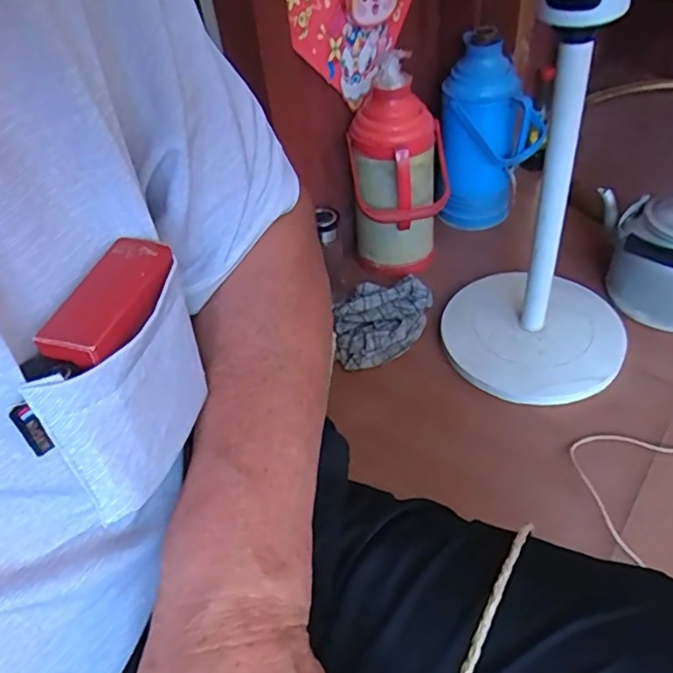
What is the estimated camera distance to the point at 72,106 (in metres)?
0.199

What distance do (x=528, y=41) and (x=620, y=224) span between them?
408 millimetres

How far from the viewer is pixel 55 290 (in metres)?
0.206

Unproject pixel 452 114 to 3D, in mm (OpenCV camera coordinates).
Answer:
(212, -407, 1079)

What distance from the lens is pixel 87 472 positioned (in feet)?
0.718

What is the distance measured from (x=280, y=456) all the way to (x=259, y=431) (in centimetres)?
1.5

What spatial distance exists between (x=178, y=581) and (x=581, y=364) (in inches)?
34.02

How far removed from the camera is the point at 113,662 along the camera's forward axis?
9.48 inches

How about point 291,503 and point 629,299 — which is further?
point 629,299

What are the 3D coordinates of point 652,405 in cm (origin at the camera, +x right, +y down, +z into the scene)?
(48.1, 10.5, 90.0)

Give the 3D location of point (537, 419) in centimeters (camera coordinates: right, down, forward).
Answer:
(30.7, 12.7, 89.9)

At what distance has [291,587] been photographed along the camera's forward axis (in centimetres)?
23.7

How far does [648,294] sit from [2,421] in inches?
40.08

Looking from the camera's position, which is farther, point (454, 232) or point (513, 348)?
point (454, 232)

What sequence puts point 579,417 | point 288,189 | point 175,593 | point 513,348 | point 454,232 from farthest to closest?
point 454,232
point 513,348
point 579,417
point 288,189
point 175,593

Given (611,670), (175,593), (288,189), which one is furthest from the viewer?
(288,189)

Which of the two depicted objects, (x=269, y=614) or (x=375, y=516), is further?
(x=375, y=516)

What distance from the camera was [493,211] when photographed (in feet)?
4.039

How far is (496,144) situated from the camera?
1.079m

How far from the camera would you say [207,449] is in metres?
0.256

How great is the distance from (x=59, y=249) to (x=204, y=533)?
118mm

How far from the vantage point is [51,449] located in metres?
0.206

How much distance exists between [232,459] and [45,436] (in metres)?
0.077
